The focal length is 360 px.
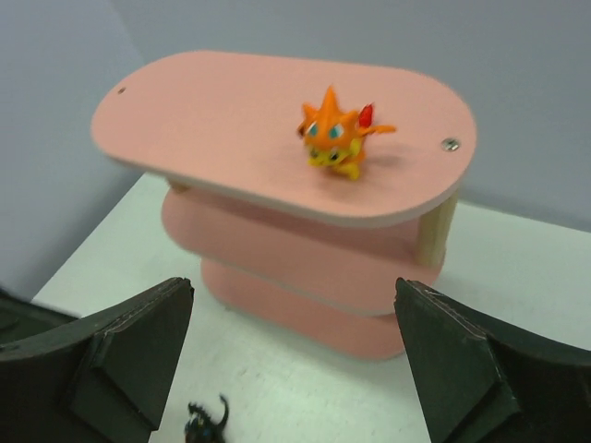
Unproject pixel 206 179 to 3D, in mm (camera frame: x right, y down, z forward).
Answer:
(-73, -34, 306)

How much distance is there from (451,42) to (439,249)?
299 mm

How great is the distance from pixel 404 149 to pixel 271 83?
161 millimetres

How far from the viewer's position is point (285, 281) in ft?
1.39

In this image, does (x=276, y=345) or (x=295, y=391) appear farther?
(x=276, y=345)

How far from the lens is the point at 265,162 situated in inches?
11.93

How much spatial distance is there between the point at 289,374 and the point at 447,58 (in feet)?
1.68

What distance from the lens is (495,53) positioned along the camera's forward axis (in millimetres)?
472

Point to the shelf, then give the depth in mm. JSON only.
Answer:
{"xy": [231, 120], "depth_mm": 345}

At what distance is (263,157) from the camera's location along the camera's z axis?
1.007ft

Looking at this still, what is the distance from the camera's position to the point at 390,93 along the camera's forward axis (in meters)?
0.33

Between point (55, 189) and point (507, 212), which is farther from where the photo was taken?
point (55, 189)

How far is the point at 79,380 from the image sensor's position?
7.7 cm

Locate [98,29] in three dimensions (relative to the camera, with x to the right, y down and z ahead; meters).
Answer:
(-0.399, -0.389, 0.734)

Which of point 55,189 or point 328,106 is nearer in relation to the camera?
point 328,106

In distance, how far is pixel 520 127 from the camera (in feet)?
1.76

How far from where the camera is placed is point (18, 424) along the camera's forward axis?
0.06 m

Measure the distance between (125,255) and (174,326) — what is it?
690mm
